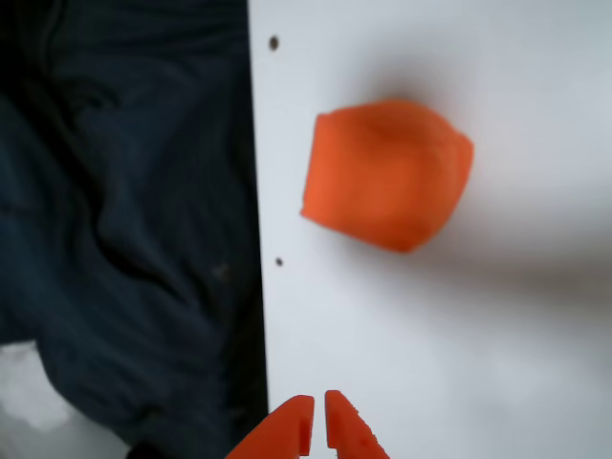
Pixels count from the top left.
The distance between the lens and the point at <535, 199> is 0.172 meters.
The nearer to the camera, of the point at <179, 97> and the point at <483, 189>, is the point at <483, 189>.
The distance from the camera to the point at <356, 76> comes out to 0.196 meters.
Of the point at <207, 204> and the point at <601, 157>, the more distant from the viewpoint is the point at <207, 204>.
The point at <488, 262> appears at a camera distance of 0.196 meters.
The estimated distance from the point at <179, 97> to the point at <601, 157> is 0.302 meters.
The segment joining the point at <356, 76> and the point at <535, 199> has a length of 0.118 meters.
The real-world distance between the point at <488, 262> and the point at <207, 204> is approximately 0.259 meters.
